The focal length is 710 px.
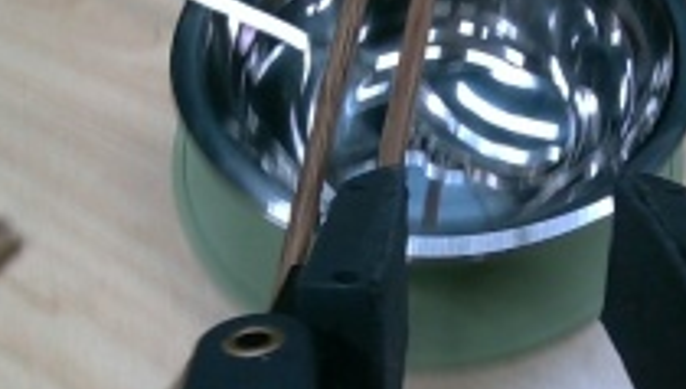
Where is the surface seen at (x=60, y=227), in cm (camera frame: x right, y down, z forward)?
(-8.4, 1.0, 23.0)

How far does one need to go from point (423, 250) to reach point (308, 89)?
8.3 cm

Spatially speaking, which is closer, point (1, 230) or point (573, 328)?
point (573, 328)

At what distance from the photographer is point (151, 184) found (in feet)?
0.771

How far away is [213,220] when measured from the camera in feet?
0.718

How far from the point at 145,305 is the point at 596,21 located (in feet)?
0.508

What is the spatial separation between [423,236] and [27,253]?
0.133 metres

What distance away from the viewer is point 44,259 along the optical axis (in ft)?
0.735

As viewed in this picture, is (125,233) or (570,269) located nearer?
(570,269)

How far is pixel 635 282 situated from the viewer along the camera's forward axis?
85 mm

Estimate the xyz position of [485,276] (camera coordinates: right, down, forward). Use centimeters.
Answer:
(4.0, 2.3, 19.5)

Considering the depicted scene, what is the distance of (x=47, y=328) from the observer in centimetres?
21.1

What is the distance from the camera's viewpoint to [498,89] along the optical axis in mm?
219

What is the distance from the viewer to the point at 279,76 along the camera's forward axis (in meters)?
0.209

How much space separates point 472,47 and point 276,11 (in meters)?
0.062

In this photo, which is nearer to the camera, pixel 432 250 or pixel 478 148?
pixel 432 250

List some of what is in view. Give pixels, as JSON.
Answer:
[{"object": "bowl", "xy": [442, 60]}]

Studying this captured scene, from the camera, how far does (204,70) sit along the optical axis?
0.618ft
